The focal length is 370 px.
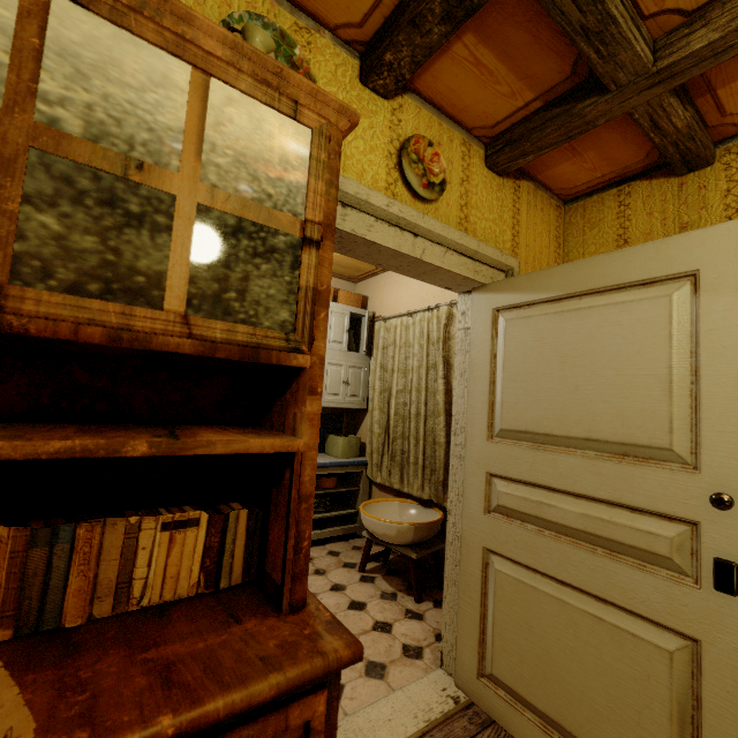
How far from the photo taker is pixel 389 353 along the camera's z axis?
12.3 ft

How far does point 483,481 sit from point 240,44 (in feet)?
6.16

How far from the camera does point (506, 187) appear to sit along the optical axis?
7.16 ft

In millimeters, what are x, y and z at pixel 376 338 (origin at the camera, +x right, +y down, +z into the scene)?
(82, -334, 4039)

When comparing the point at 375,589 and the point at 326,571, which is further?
the point at 326,571

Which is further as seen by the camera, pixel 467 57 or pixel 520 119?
pixel 520 119

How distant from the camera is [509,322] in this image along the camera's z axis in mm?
1854

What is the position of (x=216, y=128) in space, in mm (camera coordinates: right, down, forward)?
(-324, -510, 783)

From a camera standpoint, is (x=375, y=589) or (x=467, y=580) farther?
(x=375, y=589)

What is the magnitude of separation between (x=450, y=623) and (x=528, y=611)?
55 centimetres

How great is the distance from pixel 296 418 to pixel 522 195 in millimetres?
2139

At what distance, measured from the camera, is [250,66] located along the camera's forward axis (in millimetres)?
814

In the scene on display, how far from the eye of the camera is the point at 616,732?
1323 mm

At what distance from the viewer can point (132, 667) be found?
0.66 m

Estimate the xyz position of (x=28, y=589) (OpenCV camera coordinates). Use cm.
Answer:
(-67, 43, 72)

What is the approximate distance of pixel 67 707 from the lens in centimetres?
57

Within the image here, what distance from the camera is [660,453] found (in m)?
1.31

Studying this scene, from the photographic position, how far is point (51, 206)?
0.62 meters

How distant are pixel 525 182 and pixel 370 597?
120 inches

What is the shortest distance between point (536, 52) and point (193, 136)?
154cm

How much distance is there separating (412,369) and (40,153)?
10.1ft

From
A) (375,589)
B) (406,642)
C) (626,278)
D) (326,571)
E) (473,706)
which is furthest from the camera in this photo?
(326,571)

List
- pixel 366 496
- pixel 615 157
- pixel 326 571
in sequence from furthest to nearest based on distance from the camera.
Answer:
pixel 366 496
pixel 326 571
pixel 615 157
